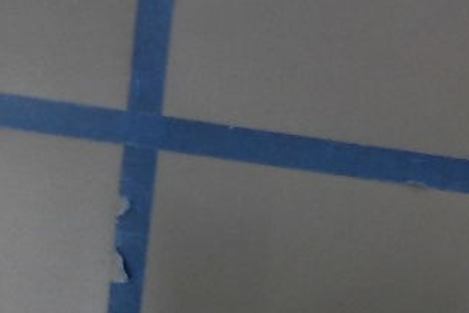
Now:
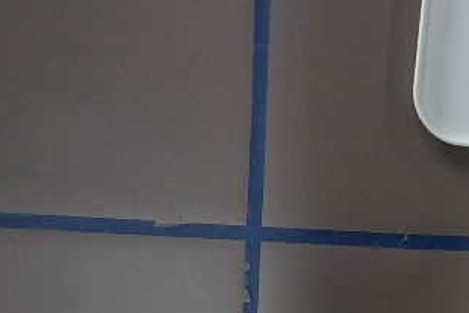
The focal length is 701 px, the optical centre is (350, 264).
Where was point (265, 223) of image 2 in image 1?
[170, 109]
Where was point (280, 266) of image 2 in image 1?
[199, 212]
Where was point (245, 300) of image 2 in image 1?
[115, 278]
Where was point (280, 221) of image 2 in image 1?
[205, 109]
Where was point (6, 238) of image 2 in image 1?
out of view
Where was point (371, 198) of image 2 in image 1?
[421, 71]
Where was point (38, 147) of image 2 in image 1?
out of view
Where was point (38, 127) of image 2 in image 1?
out of view
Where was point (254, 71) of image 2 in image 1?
out of view
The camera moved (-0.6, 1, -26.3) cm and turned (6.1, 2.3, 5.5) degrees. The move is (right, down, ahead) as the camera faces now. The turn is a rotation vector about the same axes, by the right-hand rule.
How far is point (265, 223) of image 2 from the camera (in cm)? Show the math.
Same point in image 1: (170, 109)
Lens distortion: small
Without the rotation = (170, 109) rotated by (-6.1, -2.3, -5.5) degrees = (132, 203)
Parallax in x = 132 - 265 = -133 px
Pixels from centre = 132 - 350 = -218 px
Depth = (focal length × move right - pixels from centre × move ahead) / parallax = (701 × (-0.6) - (-218) × (-26.3)) / (-133) = (-420.6 - 5733.4) / (-133) = -6154 / (-133) = 46.3 cm
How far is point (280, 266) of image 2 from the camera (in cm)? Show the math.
Same point in image 1: (199, 212)
Lens distortion: small
Without the rotation = (199, 212) rotated by (-6.1, -2.3, -5.5) degrees = (169, 303)
Parallax in x = 169 - 280 = -111 px
Pixels from centre = 169 - 350 = -181 px
Depth = (focal length × move right - pixels from centre × move ahead) / parallax = (701 × (-0.6) - (-181) × (-26.3)) / (-111) = (-420.6 - 4760.3) / (-111) = -5180.9 / (-111) = 46.7 cm
